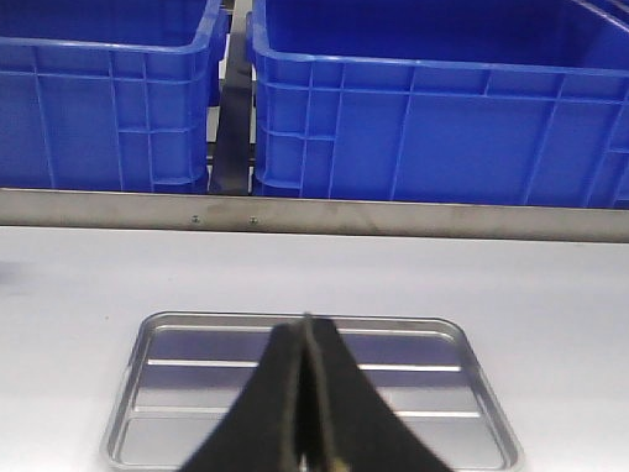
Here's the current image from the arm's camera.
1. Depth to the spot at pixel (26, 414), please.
36.8 centimeters.
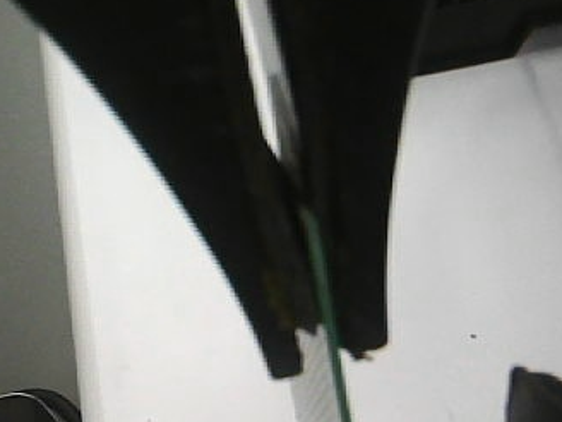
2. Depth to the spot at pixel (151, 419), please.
30.1 centimeters.
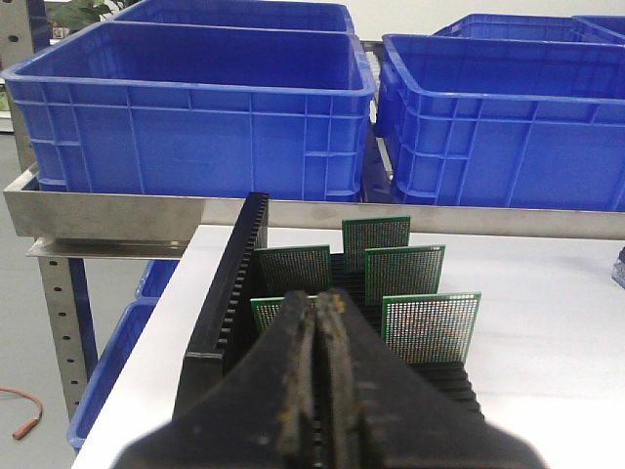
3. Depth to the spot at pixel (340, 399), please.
8.6 centimeters.
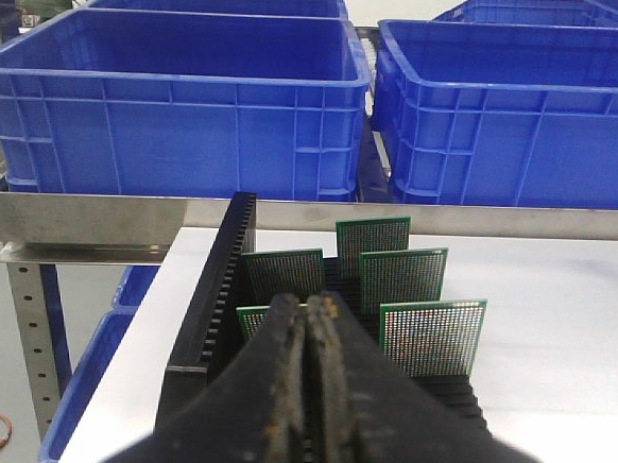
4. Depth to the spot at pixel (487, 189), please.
61.8 centimeters.
